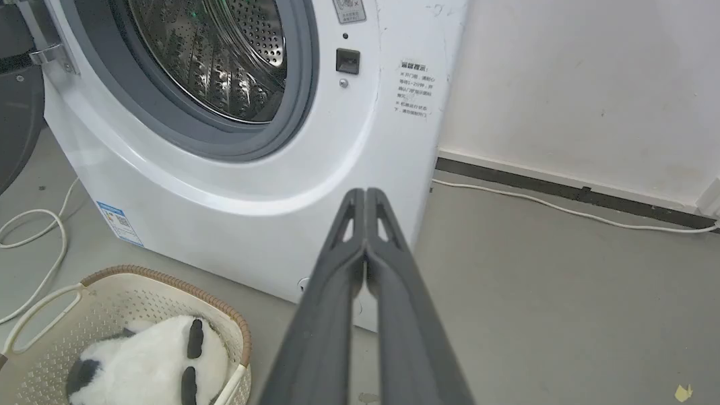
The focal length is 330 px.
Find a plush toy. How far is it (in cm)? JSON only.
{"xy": [143, 370], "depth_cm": 41.5}
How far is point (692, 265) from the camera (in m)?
0.710
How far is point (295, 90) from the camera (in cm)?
34.2
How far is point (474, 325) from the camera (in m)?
0.612
